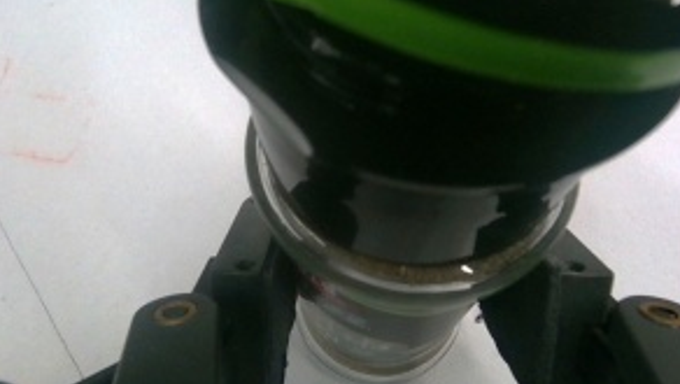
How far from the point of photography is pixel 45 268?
0.457 ft

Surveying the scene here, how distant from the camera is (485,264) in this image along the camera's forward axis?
0.205 ft

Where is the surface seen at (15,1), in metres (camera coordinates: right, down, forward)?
(-0.121, -0.071, 0.189)

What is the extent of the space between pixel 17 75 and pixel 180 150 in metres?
0.07

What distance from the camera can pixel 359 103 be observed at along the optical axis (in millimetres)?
44

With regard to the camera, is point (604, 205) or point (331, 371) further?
point (604, 205)

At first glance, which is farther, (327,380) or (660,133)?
(660,133)

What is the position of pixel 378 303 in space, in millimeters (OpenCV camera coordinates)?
(5, 14, 64)

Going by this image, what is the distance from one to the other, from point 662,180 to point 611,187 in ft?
0.05

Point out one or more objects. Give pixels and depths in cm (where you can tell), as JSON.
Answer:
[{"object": "jar", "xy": [397, 271], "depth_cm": 6.1}, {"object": "black cap", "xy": [478, 50]}]

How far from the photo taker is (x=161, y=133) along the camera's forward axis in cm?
16.0

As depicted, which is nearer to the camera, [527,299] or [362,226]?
[362,226]

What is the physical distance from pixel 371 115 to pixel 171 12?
0.541 ft

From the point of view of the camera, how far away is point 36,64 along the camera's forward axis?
174mm

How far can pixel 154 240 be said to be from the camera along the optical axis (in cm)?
14.3

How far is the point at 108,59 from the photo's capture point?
0.17 meters

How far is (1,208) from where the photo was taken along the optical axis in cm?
14.8
